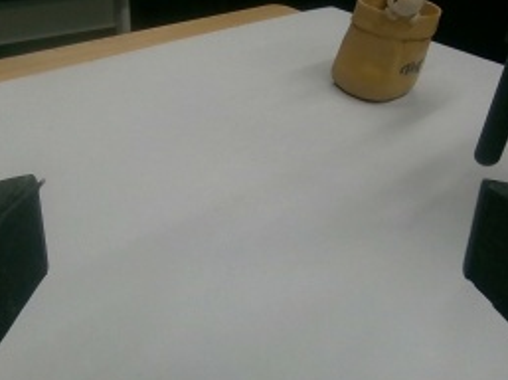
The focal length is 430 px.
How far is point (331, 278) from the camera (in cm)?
22.8
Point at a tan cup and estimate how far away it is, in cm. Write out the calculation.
Position in the image: (382, 54)
Edge pixels: (347, 32), (421, 60)
Span in the image = √((421 − 347)² + (60 − 32)²) = 79 px
Real span ≈ 7.0 cm
Distance = focal length × real span / span in the image = 430 × 7.0 / 79 = 38.1 cm
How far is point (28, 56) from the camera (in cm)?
47.8
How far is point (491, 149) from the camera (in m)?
0.214
